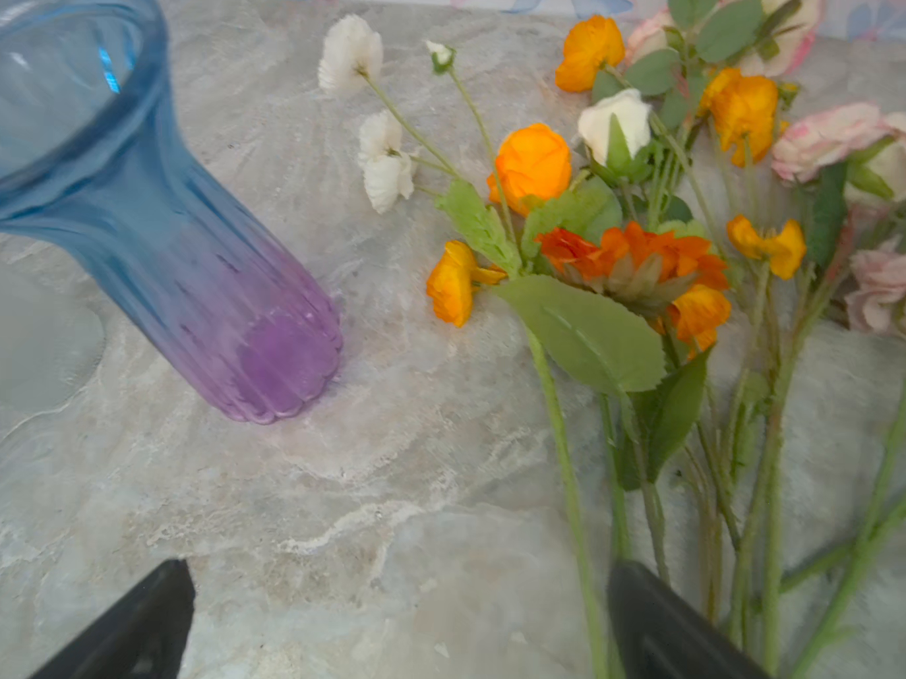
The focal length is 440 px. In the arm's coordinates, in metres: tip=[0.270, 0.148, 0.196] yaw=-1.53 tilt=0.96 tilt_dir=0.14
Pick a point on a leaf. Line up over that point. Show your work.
Leaf: at (603, 343)
Going straight down, the gripper lands at: (442, 581)
Gap right in the picture ≈ 0.094 m
Gap up in the picture ≈ 0.104 m
Picture right, in the arm's axes = (cos(yaw), sin(yaw)) = (cos(-1.53), sin(-1.53)) = (0.041, -0.999)
Picture up, in the arm's axes = (-sin(yaw), cos(yaw)) = (0.999, 0.041)
Move = gap right × picture right + gap up × picture up = 0.094 × (0.041, -0.999) + 0.104 × (0.999, 0.041) = (0.108, -0.090) m
New position = tip + move = (0.270, 0.148) + (0.108, -0.090) = (0.378, 0.058) m
Length of the move = √(0.108² + (-0.090)²) = 0.141 m
Lined up before moving (within 0.02 m)? 0.141 ≥ 0.02, so no
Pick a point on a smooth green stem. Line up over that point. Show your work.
Smooth green stem: at (537, 346)
Going straight down, the gripper lands at: (442, 581)
Gap right in the picture ≈ 0.068 m
Gap up in the picture ≈ 0.123 m
Picture right, in the arm's axes = (cos(yaw), sin(yaw)) = (cos(-1.53), sin(-1.53)) = (0.041, -0.999)
Picture up, in the arm's axes = (-sin(yaw), cos(yaw)) = (0.999, 0.041)
Move = gap right × picture right + gap up × picture up = 0.068 × (0.041, -0.999) + 0.123 × (0.999, 0.041) = (0.126, -0.063) m
New position = tip + move = (0.270, 0.148) + (0.126, -0.063) = (0.396, 0.085) m
Length of the move = √(0.126² + (-0.063)²) = 0.141 m
Lined up before moving (within 0.02 m)? 0.141 ≥ 0.02, so no
